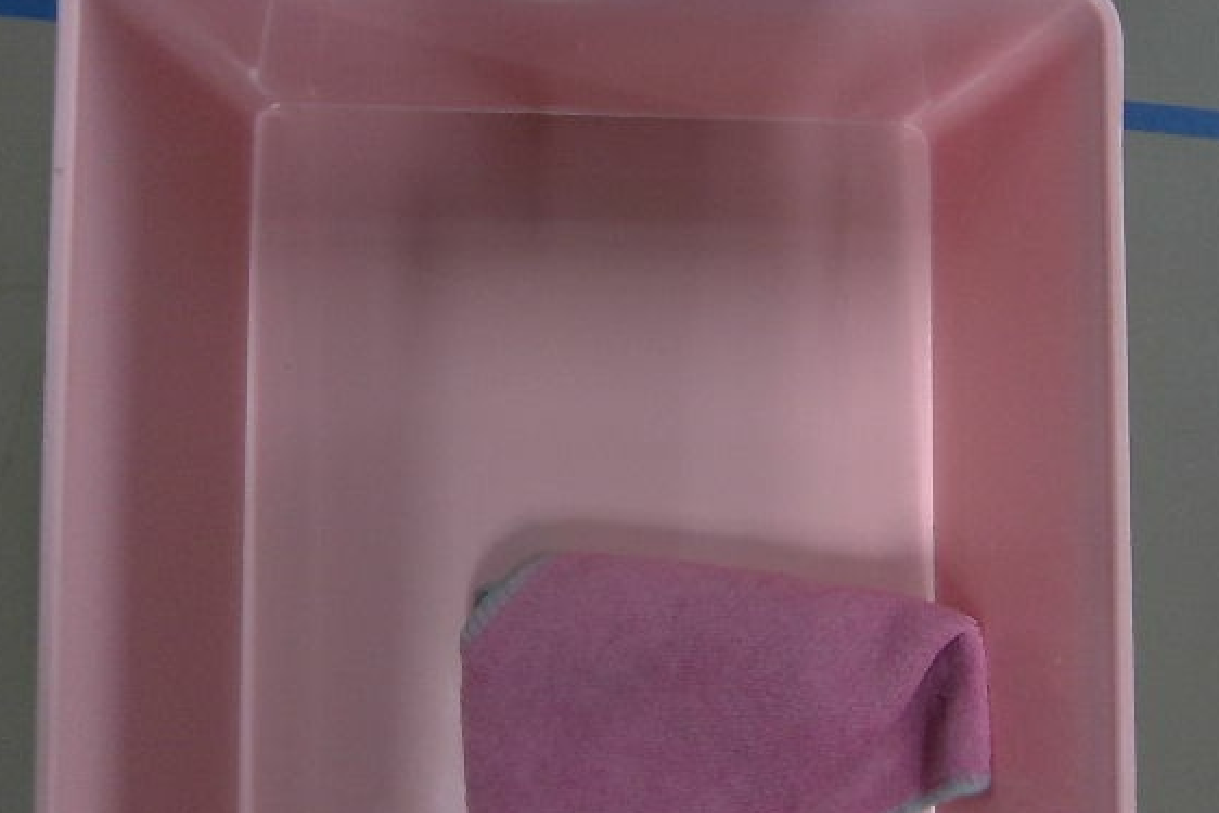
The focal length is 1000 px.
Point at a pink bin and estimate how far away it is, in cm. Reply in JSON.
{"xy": [150, 363], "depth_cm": 25.5}
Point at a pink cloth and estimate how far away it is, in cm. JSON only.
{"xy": [714, 705], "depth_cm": 30.7}
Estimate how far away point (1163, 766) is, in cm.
34.6
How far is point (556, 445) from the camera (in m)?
0.327
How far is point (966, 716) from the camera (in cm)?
30.5
